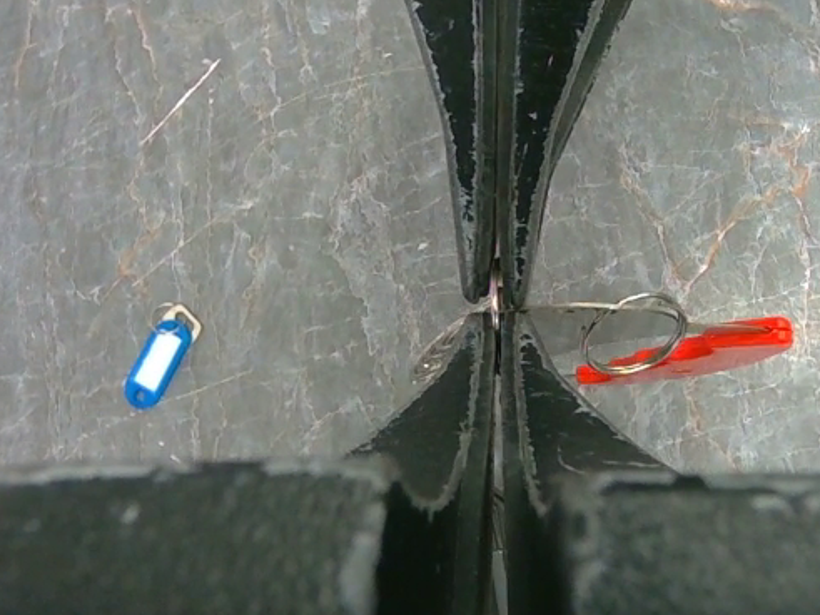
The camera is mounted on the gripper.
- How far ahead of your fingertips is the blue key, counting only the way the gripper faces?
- 11.1cm
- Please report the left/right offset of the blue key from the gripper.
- left: 18.1cm
